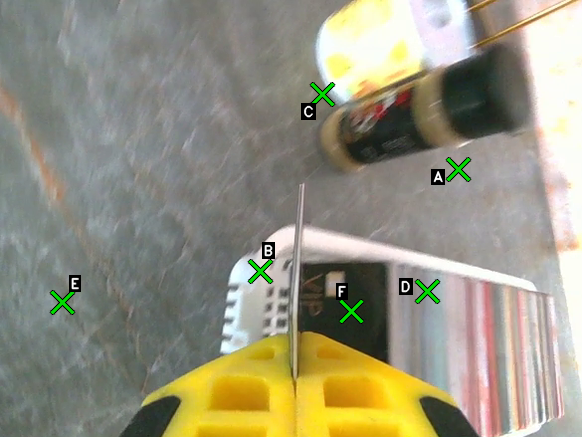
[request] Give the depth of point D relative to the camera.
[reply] 188 millimetres
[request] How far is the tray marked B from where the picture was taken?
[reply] 150 millimetres
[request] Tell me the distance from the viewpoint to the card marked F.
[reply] 177 millimetres
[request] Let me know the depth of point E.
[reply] 144 millimetres
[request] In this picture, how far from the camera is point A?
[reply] 333 millimetres
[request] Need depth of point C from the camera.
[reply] 240 millimetres
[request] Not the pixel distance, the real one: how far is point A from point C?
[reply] 160 millimetres
